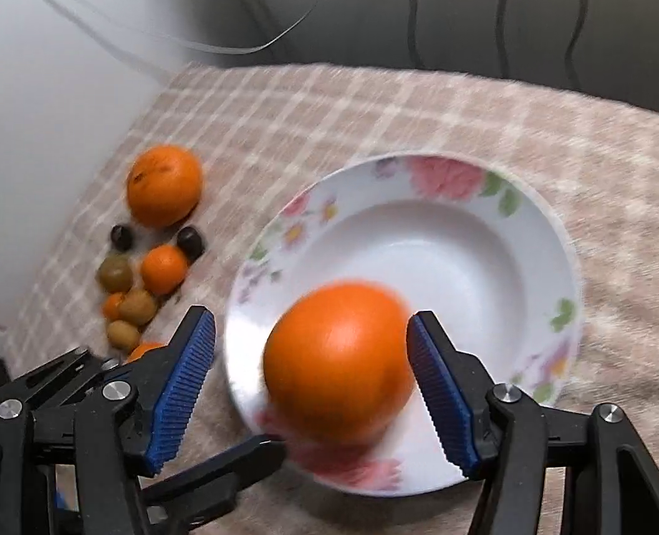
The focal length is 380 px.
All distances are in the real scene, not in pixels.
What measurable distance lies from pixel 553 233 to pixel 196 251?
240 mm

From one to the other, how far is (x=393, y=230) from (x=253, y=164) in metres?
0.15

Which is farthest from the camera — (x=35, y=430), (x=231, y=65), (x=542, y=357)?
(x=231, y=65)

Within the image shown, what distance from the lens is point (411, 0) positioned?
349 mm

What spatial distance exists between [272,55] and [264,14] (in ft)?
0.29

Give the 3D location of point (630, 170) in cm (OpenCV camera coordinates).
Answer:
(19.2, -5.3, 18.2)

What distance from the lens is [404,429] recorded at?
164 millimetres

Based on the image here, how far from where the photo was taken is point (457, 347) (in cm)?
18.1

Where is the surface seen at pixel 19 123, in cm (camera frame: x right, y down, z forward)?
(-37.2, -16.0, 32.2)

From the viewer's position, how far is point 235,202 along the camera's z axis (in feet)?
0.97

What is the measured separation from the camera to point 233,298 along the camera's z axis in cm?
20.9

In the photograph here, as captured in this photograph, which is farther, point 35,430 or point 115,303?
point 115,303

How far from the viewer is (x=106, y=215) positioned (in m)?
0.36

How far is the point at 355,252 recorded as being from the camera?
0.22 meters

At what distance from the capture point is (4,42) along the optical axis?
260 millimetres

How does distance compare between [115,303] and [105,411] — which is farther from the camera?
[115,303]

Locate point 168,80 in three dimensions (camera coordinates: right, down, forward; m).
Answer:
(-0.230, -0.264, 0.465)

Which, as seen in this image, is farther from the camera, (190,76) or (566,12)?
(190,76)

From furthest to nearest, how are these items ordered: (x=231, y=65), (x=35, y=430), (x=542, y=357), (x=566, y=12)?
1. (x=231, y=65)
2. (x=566, y=12)
3. (x=542, y=357)
4. (x=35, y=430)

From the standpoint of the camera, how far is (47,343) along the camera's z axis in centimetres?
30.3

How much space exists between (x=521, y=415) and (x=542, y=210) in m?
0.13

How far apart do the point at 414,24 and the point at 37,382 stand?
0.49 m

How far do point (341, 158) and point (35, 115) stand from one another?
1.253ft
